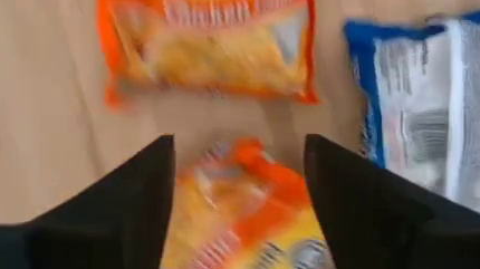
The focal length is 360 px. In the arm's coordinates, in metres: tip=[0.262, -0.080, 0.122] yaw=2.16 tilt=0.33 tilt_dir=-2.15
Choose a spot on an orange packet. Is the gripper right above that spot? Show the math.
Orange packet: at (234, 217)
Where the gripper would land: (252, 104)
Error right in the image ≈ -0.009 m
Error up in the image ≈ -0.062 m
Image right, in the arm's axes = (cos(yaw), sin(yaw)) = (cos(2.16), sin(2.16)) = (-0.556, 0.831)
Image up, in the arm's axes = (-sin(yaw), cos(yaw)) = (-0.831, -0.556)
Move = error right × image right + error up × image up = -0.009 × (-0.556, 0.831) + (-0.062) × (-0.831, -0.556) = (0.057, 0.027) m
New position = tip + move = (0.262, -0.080) + (0.057, 0.027) = (0.319, -0.053) m
Distance to move = √(0.057² + 0.027²) = 0.063 m
Lined up (within 0.02 m)? 0.063 ≥ 0.02, so no
